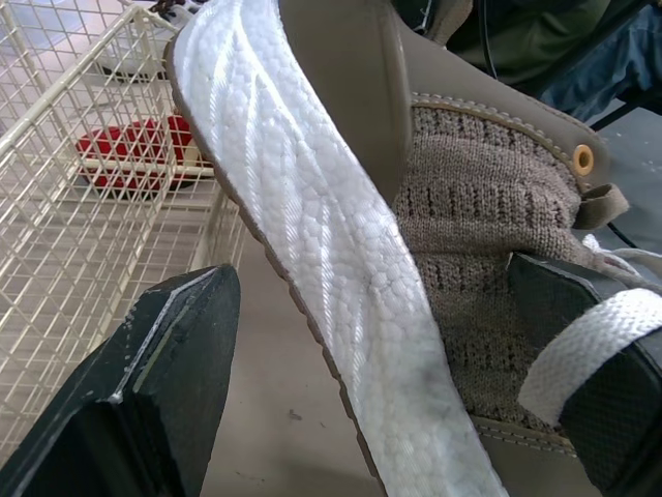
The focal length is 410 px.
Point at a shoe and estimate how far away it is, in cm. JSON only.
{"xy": [389, 173], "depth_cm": 10.4}
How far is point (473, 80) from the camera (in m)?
0.105
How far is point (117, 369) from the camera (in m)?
0.059
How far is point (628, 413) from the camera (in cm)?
6.1
